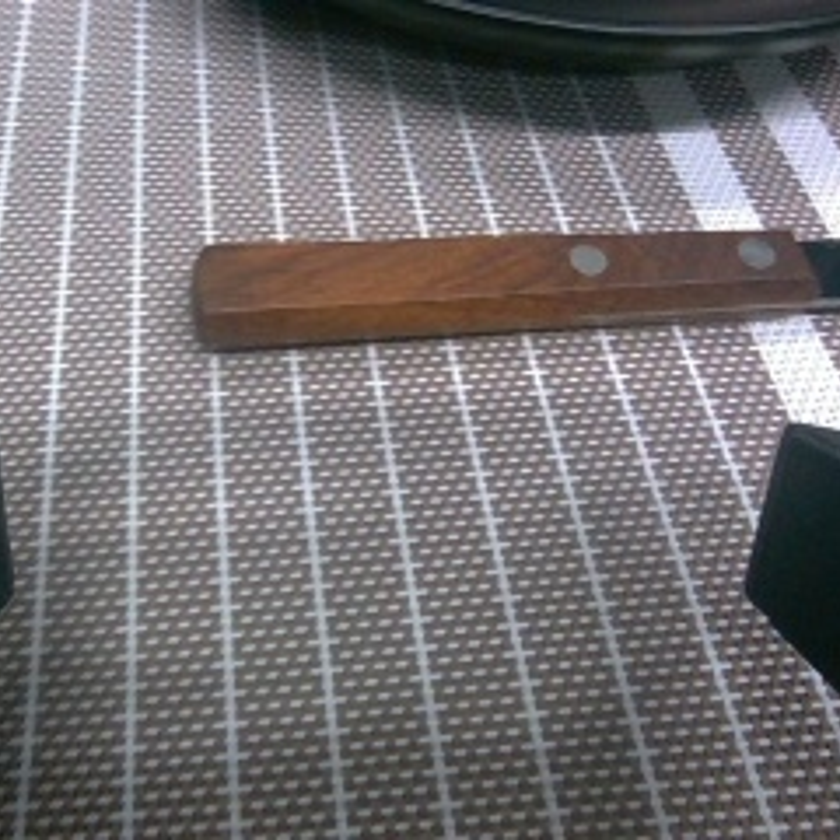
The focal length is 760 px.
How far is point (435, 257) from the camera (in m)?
0.120
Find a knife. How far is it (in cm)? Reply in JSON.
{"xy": [505, 292], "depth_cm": 11.8}
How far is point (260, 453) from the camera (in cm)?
11.5
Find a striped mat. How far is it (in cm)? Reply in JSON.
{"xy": [355, 579], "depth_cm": 10.6}
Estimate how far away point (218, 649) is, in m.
0.101
